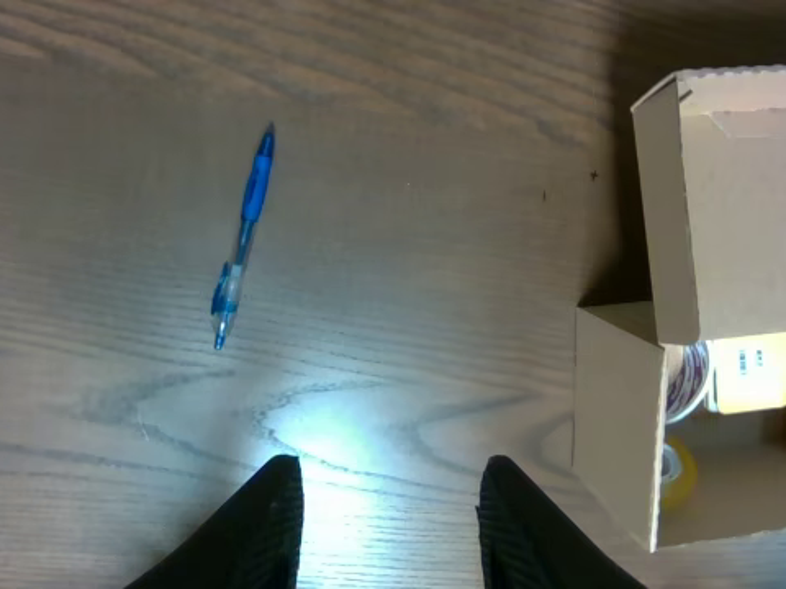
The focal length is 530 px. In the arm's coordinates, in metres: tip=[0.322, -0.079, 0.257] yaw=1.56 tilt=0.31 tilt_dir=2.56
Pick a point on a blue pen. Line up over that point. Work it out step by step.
Blue pen: at (228, 288)
Spot straight below the gripper: (316, 266)
Offset right in the image ≈ -0.057 m
Offset up in the image ≈ -0.013 m
Image right, in the arm's axes = (cos(yaw), sin(yaw)) = (cos(1.56), sin(1.56)) = (0.011, 1.000)
Image up, in the arm's axes = (-sin(yaw), cos(yaw)) = (-1.000, 0.011)
Move = offset right * image right + offset up * image up = -0.057 * (0.011, 1.000) + (-0.013) * (-1.000, 0.011) = (0.012, -0.057) m
Target = tip + move = (0.322, -0.079) + (0.012, -0.057) = (0.334, -0.136) m
Length of the move = sqrt(0.012^2 + (-0.057)^2) = 0.058 m
Lined up before moving (within 0.02 m)? 0.058 >= 0.02, so no
